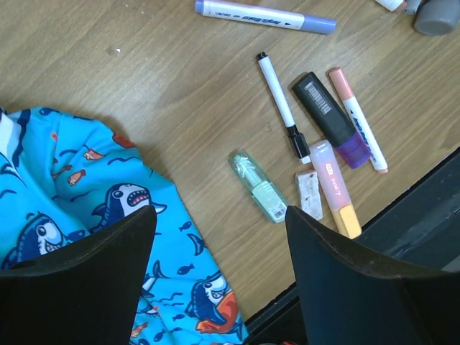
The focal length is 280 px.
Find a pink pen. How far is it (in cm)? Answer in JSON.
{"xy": [323, 158], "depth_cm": 27.8}
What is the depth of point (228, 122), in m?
0.266
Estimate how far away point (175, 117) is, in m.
0.257
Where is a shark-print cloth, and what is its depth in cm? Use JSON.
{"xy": [74, 177], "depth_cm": 22.4}
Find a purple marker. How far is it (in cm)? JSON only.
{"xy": [231, 12], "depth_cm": 23.0}
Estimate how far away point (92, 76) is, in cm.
23.6
